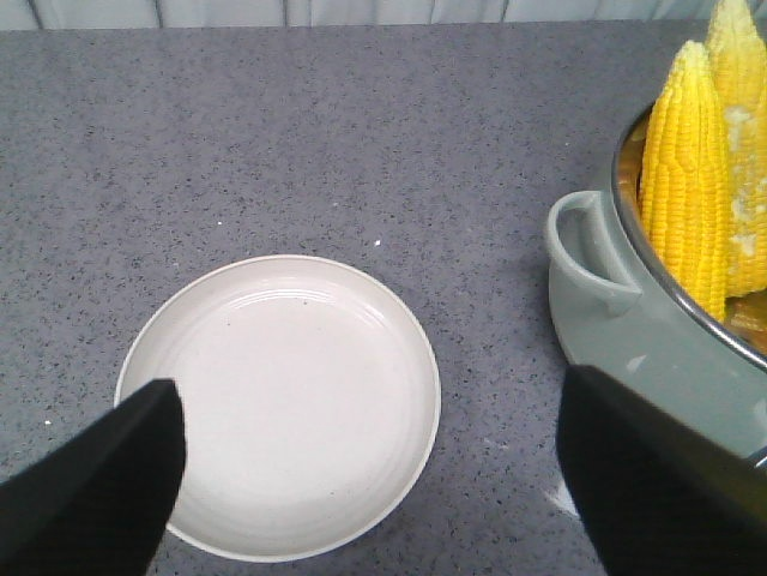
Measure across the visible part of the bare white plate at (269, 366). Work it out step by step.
Real size ≈ 19.3 cm
Edges: (226, 267), (345, 542)
Apparent size = sqrt((345 - 226)^2 + (542 - 267)^2) = 300 px
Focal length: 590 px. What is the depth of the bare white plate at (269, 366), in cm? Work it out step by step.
Depth = focal length * real size / apparent size = 590 * 19.3 / 300 = 38.0 cm
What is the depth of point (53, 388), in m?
0.38
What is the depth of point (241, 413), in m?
0.37
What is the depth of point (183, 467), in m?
0.12
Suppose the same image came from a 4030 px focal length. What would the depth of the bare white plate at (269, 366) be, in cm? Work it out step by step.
Depth = focal length * real size / apparent size = 4030 * 19.3 / 300 = 259.3 cm
